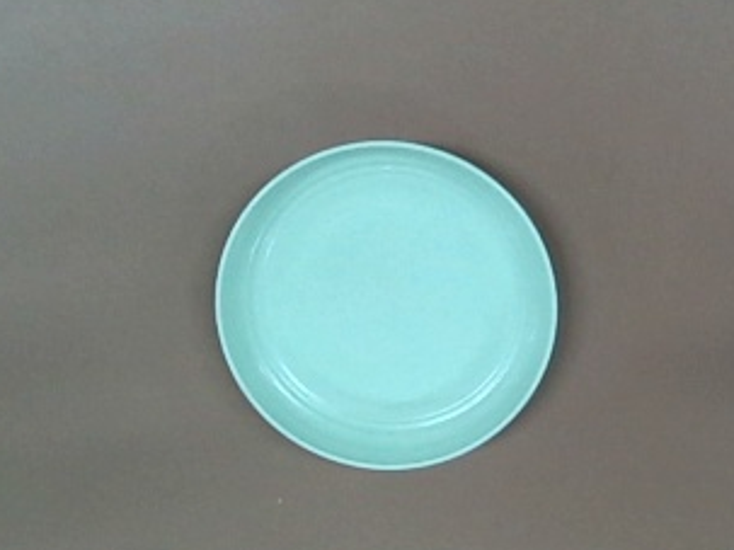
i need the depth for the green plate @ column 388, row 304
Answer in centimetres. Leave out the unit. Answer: 57.2
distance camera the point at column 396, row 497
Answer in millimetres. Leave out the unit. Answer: 608
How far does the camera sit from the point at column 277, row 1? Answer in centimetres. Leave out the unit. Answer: 54.5
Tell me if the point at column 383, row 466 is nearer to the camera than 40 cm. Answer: No.
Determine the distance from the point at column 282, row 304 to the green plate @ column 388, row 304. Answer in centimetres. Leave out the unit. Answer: 6.4
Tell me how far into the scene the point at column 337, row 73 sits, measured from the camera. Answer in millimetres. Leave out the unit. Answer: 549
